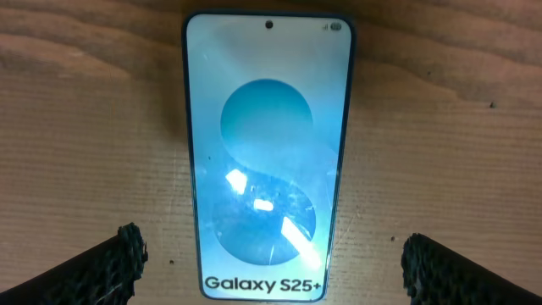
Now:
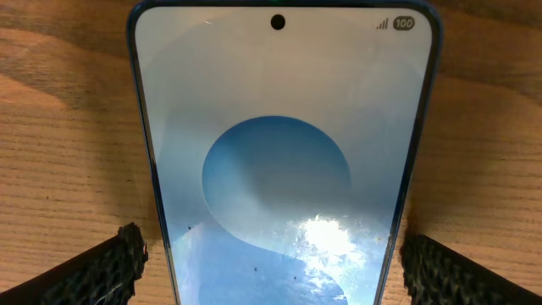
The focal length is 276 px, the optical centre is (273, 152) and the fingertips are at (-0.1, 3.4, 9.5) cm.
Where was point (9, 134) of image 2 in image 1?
[88, 96]
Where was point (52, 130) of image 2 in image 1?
[119, 94]
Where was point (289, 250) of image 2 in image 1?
[275, 173]
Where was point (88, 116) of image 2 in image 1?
[146, 84]
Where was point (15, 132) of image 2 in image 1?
[93, 95]
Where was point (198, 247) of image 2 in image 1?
[214, 173]
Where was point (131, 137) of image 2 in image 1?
[173, 97]
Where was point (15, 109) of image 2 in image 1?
[95, 79]
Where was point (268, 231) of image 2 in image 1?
[261, 160]
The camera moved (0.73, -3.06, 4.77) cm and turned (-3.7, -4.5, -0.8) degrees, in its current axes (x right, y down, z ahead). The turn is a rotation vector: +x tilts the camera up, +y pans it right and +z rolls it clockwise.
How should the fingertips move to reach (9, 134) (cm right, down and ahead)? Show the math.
Same point in image 1: (88, 96)
Lens distortion: small
Without the rotation = (88, 96) rotated by (3.7, 4.5, 0.8) degrees = (116, 78)
Disparity in x = 116 − 9 = 107 px
Pixels from centre = 116 − 273 = -157 px
Depth = (focal length × move right − pixels from centre × move ahead) ÷ disparity = (276 × 0.73 − (-157) × 4.77) ÷ 107 = (201.48 − (-748.89)) ÷ 107 = 950.37 ÷ 107 = 8.9 cm
Right of the camera = (x − centre x) × depth ÷ focal length = (9 − 273) × 8.9 ÷ 276 = -8.5 cm
Down from the camera = (y − centre y) × depth ÷ focal length = (134 − 152) × 8.9 ÷ 276 = -0.6 cm
Offset = (right, down, depth) − fingertips = (-8.5, -0.6, 8.9) − (-0.1, 3.4, 9.5) = (-8.4, -4.0, -0.6) cm
Between the fingers? no
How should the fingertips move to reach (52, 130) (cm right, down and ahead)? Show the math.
Same point in image 1: (119, 94)
Lens distortion: small
Without the rotation = (119, 94) rotated by (3.7, 4.5, 0.8) degrees = (145, 76)
Disparity in x = 145 − 52 = 93 px
Pixels from centre = 145 − 273 = -128 px
Depth = (focal length × move right − pixels from centre × move ahead) ÷ disparity = (276 × 0.73 − (-128) × 4.77) ÷ 93 = (201.48 − (-610.56)) ÷ 93 = 812.04 ÷ 93 = 8.7 cm
Right of the camera = (x − centre x) × depth ÷ focal length = (52 − 273) × 8.7 ÷ 276 = -7.0 cm
Down from the camera = (y − centre y) × depth ÷ focal length = (130 − 152) × 8.7 ÷ 276 = -0.7 cm
Offset = (right, down, depth) − fingertips = (-7.0, -0.7, 8.7) − (-0.1, 3.4, 9.5) = (-6.9, -4.1, -0.8) cm
Between the fingers? no
